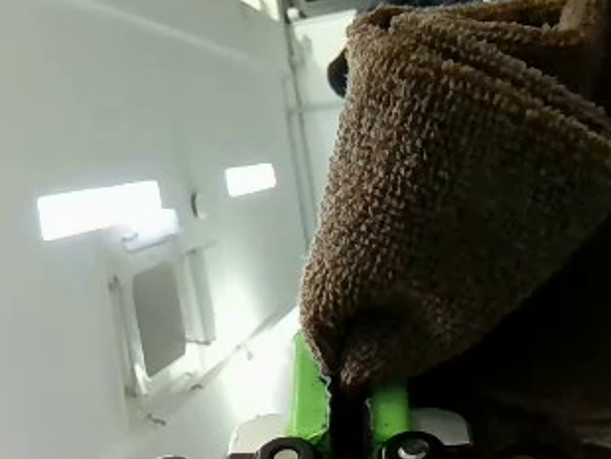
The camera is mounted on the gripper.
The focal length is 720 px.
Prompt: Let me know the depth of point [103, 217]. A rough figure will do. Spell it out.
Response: Three hundred eight centimetres.

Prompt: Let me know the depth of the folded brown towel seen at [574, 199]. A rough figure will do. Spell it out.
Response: Ten centimetres.

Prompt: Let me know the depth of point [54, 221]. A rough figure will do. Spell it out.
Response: Two hundred seventy-one centimetres.

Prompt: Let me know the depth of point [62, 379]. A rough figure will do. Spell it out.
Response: Two hundred sixty-three centimetres.

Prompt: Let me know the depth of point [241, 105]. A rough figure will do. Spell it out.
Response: Four hundred ninety-five centimetres.

